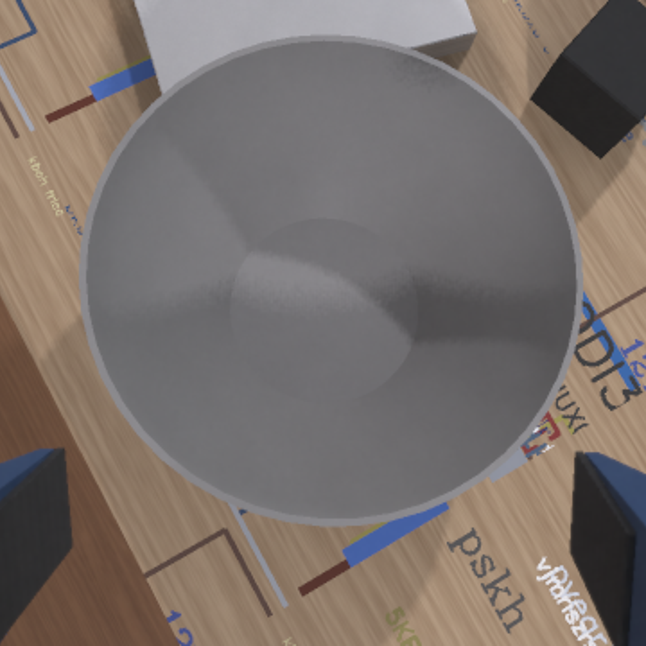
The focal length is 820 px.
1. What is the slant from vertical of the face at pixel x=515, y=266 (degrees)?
31°.
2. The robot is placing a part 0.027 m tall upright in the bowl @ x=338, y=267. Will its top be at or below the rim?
Yes.
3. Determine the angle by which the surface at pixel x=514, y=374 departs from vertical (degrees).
27°.
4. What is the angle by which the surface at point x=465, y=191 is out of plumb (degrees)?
33°.
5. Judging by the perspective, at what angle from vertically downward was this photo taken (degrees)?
11°.
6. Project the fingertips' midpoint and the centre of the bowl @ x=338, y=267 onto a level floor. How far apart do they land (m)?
0.063 m.
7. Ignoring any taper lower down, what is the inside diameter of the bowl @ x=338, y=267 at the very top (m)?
0.138 m.
